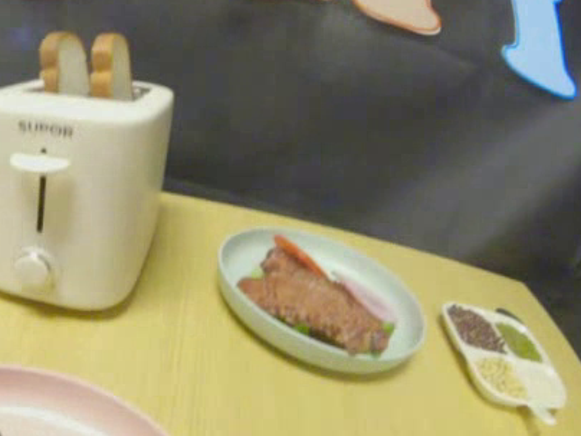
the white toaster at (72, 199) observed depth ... 27.5 centimetres
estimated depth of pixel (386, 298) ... 47.4 centimetres
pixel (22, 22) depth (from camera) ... 55.5 centimetres
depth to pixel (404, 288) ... 46.6 centimetres
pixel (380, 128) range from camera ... 67.6 centimetres
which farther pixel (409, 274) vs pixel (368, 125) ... pixel (368, 125)
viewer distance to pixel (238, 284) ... 38.9 centimetres
